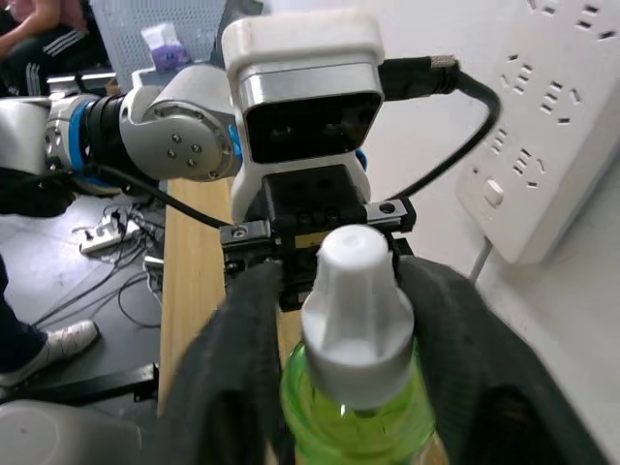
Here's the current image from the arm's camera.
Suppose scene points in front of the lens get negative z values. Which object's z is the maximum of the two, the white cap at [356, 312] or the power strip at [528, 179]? the white cap
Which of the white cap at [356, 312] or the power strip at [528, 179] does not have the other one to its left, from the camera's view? the white cap
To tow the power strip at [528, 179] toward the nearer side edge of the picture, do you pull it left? no
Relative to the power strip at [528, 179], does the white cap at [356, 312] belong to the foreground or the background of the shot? the foreground
